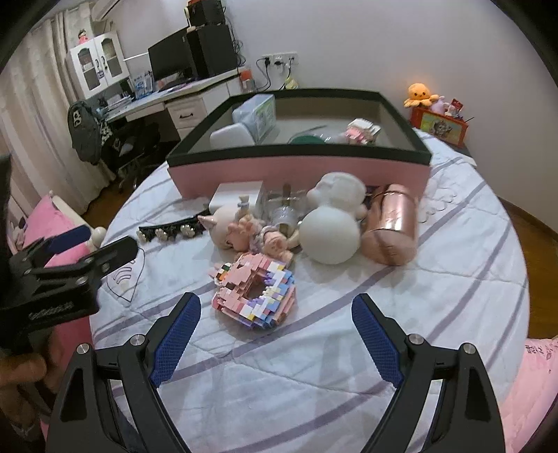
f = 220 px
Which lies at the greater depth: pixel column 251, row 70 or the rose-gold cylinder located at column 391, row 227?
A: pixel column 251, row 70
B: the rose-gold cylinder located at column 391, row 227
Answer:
A
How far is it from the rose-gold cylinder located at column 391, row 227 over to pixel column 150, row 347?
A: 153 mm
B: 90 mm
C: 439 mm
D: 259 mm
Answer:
A
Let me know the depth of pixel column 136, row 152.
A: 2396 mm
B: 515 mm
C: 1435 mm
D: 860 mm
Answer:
C
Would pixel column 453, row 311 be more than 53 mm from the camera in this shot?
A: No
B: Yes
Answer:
B
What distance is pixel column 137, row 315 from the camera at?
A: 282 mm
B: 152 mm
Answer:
B
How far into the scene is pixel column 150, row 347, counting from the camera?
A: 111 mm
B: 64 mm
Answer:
B
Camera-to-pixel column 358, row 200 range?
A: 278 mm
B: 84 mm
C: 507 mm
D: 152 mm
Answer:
D
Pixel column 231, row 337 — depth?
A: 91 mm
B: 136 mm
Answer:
B
